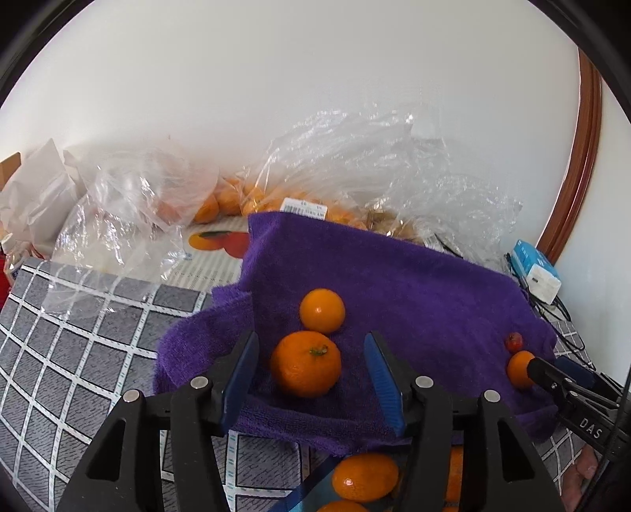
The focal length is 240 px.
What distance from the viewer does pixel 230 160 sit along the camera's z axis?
0.34 metres

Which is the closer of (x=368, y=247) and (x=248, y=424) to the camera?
(x=248, y=424)

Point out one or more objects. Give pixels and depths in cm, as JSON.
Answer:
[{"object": "stemmed mandarin", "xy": [306, 363], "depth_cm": 12.4}, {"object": "purple towel", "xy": [414, 292], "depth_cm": 24.6}]

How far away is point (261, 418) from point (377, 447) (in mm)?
64

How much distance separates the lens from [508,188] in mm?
357

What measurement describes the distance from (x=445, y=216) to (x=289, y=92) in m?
0.30

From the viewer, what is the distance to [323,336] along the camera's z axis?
0.461ft

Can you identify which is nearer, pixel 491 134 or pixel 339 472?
pixel 339 472

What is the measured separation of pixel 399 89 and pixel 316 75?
12.9 cm

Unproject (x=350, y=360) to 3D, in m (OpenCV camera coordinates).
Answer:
(0.028, 0.063, 0.166)

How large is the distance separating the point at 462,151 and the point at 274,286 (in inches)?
15.47

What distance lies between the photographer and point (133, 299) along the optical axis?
160 mm

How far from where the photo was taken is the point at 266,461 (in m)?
0.10

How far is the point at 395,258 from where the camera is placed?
25.9 cm

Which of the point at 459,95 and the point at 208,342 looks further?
the point at 459,95

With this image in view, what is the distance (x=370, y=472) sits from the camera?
8.8cm

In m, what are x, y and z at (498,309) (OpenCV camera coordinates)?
(0.244, 0.047, 0.246)

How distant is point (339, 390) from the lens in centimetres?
14.4
